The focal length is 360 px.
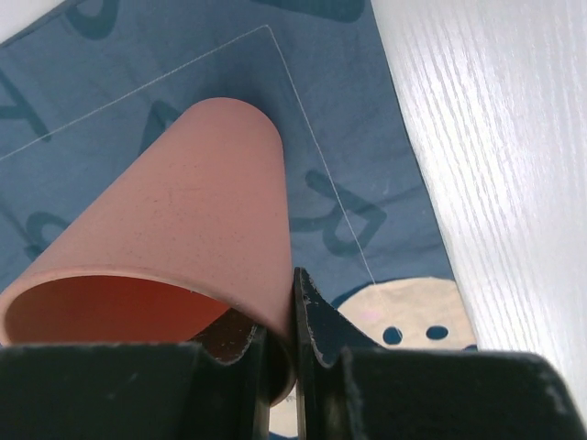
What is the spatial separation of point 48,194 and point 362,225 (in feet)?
0.72

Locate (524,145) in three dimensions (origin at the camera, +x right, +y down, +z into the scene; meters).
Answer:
(0.125, -0.042, 0.192)

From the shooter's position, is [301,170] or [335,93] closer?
[335,93]

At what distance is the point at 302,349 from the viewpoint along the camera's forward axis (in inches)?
2.69

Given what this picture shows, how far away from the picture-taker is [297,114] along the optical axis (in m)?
0.20

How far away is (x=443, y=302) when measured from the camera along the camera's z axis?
0.25 m

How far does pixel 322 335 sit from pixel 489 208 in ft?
0.57

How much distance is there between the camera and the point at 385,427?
0.03 m

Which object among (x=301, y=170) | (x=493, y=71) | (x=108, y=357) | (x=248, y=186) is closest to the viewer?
(x=108, y=357)

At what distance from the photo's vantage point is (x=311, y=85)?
193mm

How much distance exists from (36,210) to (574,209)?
35.4cm

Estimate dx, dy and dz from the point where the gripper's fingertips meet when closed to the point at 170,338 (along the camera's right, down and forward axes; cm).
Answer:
(-4.4, 2.5, -1.0)

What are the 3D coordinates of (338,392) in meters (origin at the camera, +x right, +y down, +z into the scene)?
(0.005, 0.017, 0.036)

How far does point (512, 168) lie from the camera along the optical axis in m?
0.20

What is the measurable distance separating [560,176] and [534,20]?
0.08m

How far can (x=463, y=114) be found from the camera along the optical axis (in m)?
0.19

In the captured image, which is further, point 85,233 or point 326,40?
point 326,40

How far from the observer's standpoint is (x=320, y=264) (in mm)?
246

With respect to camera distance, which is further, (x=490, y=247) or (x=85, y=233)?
(x=490, y=247)

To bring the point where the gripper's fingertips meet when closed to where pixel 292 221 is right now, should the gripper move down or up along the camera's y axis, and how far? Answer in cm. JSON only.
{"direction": "up", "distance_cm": 2.1}

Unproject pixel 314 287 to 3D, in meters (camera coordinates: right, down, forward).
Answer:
(0.007, 0.021, 0.117)

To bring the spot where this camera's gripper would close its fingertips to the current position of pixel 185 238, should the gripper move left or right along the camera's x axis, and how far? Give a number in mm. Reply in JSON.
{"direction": "left", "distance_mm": 24}

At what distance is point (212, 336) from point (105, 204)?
55 millimetres

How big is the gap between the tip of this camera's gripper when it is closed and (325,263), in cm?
9.9

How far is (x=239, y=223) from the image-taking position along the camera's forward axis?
109mm

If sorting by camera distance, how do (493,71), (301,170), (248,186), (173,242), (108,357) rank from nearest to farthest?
1. (108,357)
2. (173,242)
3. (248,186)
4. (493,71)
5. (301,170)

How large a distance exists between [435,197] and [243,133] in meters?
0.12
